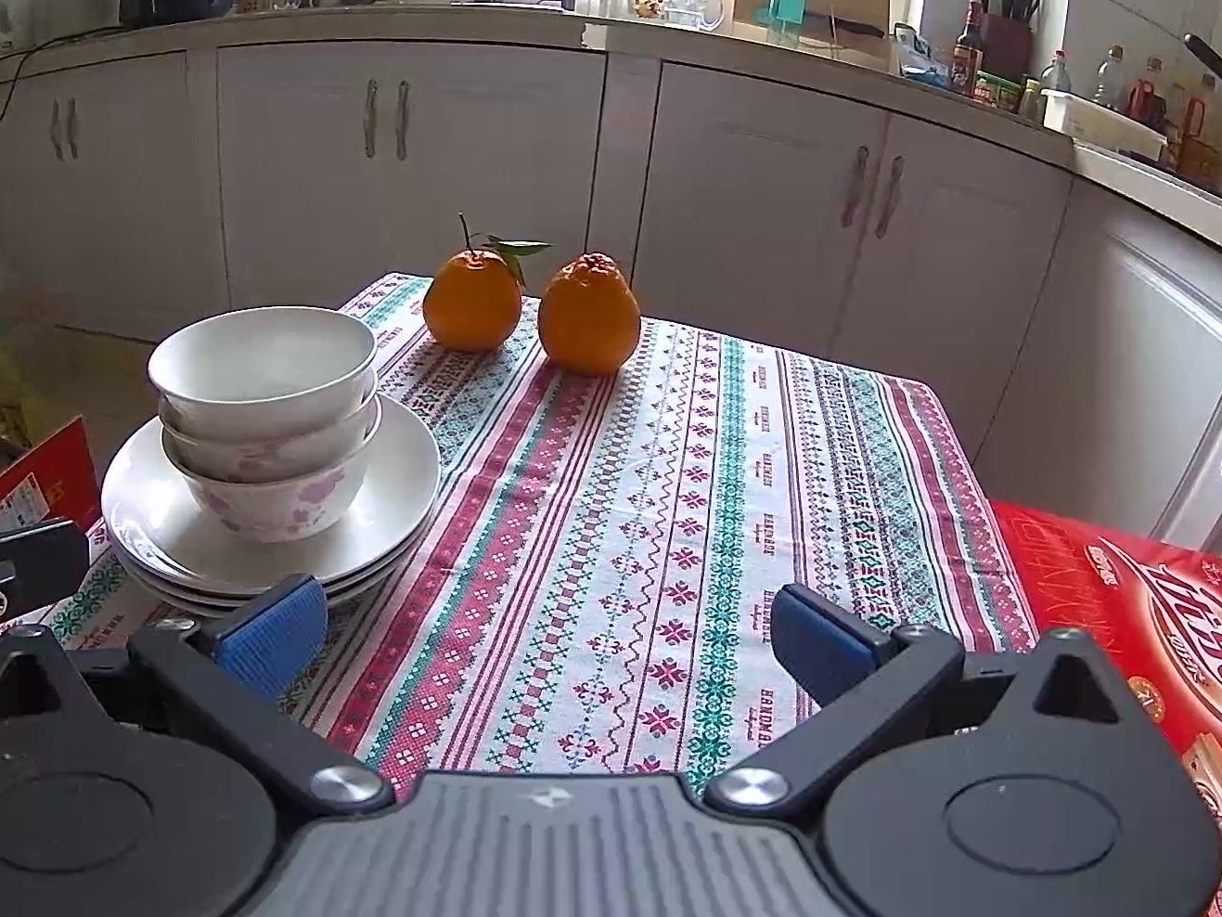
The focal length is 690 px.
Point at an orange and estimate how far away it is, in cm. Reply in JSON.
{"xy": [586, 314], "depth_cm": 51.1}
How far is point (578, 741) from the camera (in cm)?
27.4
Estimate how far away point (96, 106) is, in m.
1.15
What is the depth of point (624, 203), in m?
1.12
